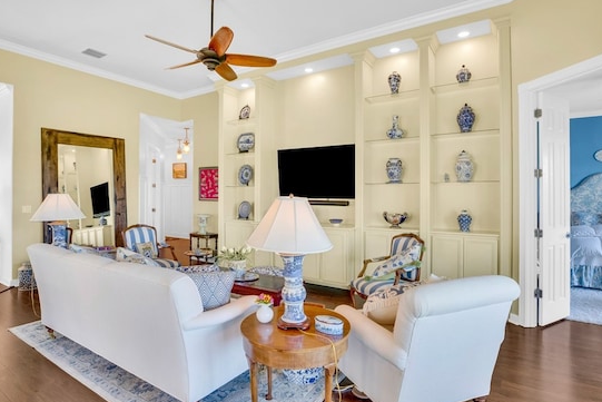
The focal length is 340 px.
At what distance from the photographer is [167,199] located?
949 cm

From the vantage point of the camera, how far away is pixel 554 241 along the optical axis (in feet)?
11.9

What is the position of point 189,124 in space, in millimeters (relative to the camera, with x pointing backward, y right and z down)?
(-7166, -2385, -1645)

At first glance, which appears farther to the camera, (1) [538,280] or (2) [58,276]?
(1) [538,280]

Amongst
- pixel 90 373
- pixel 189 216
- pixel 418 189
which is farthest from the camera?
pixel 189 216

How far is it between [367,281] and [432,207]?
137 centimetres

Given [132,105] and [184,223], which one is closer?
[132,105]

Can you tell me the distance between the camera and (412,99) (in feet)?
14.7

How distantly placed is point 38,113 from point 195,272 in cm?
443

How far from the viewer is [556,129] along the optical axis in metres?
3.69

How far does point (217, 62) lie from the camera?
3394 mm

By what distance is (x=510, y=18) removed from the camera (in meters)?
3.60

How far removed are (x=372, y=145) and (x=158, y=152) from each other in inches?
235

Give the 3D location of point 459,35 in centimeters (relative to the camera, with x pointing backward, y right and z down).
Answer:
(-405, 189, -199)

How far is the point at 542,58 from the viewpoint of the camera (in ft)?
10.8

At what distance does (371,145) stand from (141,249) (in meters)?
3.34

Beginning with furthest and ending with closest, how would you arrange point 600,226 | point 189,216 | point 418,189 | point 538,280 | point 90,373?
point 189,216 > point 600,226 > point 418,189 > point 538,280 > point 90,373

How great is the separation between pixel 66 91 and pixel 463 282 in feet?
20.2

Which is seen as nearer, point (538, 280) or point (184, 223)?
point (538, 280)

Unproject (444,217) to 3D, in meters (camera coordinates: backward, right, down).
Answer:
(-4.31, 1.80, 0.21)

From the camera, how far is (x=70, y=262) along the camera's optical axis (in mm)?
2582

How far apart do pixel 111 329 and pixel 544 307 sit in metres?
4.04

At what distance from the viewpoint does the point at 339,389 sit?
240 cm
